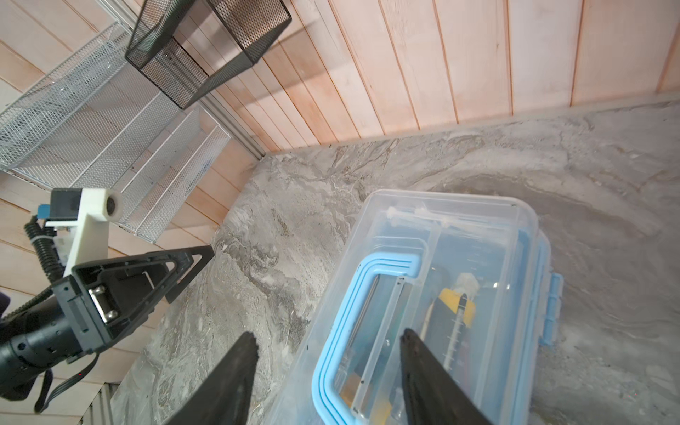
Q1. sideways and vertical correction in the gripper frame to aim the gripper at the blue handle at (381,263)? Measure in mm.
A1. Right 51 mm; down 43 mm.

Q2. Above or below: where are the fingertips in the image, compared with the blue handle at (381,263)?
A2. Below.

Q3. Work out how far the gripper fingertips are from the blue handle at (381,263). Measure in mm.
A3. Approx. 120 mm.

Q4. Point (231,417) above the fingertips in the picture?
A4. No.

